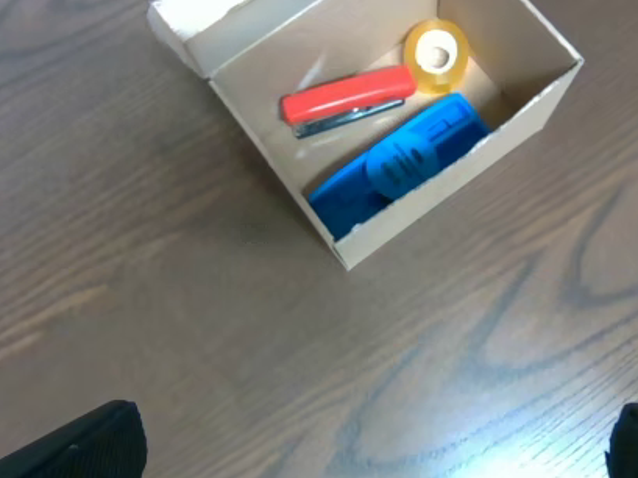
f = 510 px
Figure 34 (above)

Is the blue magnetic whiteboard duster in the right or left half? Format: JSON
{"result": "right"}
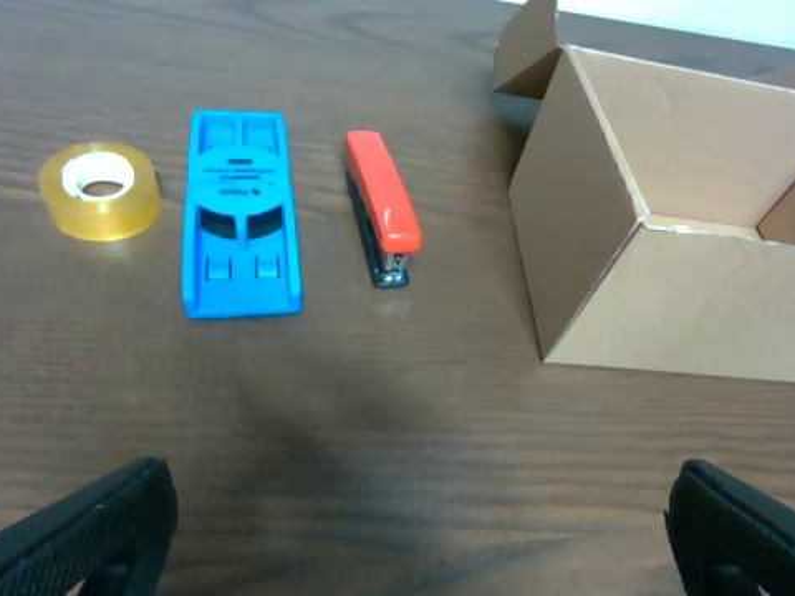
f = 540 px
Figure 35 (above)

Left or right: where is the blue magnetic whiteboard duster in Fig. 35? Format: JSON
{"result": "left"}
